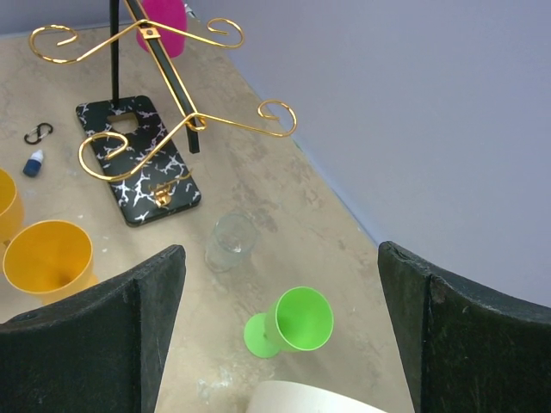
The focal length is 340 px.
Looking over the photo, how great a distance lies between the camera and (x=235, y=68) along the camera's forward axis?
85.5cm

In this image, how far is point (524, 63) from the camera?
463 millimetres

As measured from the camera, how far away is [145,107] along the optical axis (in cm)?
67.6

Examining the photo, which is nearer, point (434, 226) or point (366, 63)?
point (366, 63)

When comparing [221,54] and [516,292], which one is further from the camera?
[221,54]

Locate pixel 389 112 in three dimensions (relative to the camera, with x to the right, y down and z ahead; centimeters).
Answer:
(20.3, -18.6, 63.3)

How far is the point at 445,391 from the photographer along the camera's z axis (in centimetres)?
8.9

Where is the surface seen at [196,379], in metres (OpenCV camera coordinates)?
(-0.130, 0.258, 0.513)

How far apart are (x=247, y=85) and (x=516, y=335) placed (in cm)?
86.1

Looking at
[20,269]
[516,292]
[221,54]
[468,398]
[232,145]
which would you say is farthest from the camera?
[221,54]

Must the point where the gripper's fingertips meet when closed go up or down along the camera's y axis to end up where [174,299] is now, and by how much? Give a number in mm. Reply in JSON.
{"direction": "down", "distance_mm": 20}

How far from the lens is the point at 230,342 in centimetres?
55.6

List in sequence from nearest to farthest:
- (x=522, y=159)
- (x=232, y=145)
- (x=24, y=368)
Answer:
(x=24, y=368), (x=522, y=159), (x=232, y=145)

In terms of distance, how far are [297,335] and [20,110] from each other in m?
0.621

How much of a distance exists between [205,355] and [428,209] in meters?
0.486

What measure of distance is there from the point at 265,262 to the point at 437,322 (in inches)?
22.11

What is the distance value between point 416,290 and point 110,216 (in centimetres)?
57.5

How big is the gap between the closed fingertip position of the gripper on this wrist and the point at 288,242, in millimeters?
537

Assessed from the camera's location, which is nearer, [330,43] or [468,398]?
[468,398]

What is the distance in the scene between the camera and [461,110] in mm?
544

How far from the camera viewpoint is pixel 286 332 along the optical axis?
535mm

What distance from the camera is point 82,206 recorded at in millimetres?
564

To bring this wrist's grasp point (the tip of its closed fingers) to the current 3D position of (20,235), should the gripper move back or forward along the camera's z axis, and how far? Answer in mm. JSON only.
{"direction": "forward", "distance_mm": 215}

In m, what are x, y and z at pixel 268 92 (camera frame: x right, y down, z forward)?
(-0.033, -0.293, 0.833)

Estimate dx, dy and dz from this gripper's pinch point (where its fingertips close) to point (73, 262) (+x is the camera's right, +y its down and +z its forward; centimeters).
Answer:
(-27.2, 5.2, 28.9)

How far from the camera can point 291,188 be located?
74.9cm

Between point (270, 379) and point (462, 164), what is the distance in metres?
0.487
